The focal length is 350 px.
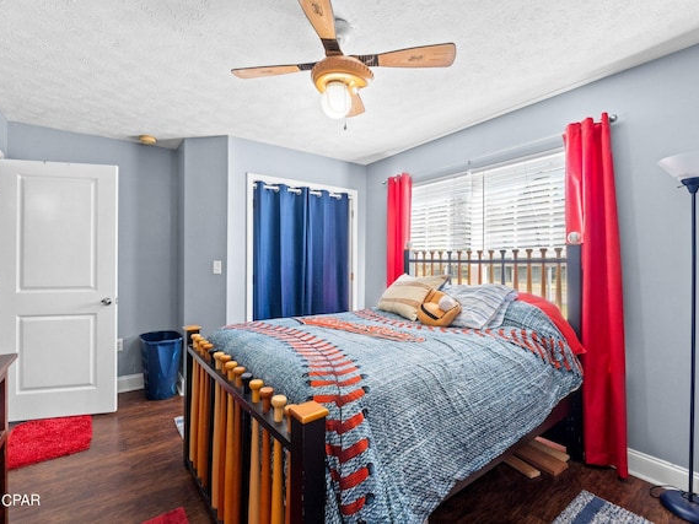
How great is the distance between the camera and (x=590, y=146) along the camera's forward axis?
7.00 feet

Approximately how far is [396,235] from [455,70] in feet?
5.38

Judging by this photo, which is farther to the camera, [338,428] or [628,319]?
[628,319]

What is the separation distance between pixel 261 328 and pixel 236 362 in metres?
0.44

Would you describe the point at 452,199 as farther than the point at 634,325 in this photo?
Yes

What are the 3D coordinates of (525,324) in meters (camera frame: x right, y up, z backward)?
(1.04, -0.37, -2.12)

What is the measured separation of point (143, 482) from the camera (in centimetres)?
190

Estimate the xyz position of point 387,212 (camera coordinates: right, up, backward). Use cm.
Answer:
(39, 51, -370)

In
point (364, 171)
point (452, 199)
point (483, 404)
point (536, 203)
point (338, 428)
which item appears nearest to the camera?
point (338, 428)

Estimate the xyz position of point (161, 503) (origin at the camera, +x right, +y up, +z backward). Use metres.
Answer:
(-0.93, -1.19, -1.74)

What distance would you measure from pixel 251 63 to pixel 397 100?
3.35ft

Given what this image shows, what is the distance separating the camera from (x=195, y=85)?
227 centimetres

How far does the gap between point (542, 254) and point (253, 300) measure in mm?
2453

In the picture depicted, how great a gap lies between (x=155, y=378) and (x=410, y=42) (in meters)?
3.17

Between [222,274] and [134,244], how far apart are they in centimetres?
95

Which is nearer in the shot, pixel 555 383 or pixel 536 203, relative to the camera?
pixel 555 383

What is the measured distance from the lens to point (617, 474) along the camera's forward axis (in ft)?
6.65

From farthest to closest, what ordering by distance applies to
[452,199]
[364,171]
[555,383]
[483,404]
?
[364,171], [452,199], [555,383], [483,404]

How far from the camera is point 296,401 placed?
123 centimetres

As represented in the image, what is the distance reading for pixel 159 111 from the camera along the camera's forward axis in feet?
8.67

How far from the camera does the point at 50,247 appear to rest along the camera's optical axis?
2.75m

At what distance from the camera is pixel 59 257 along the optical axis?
109 inches

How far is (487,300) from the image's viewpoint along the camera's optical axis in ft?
7.48
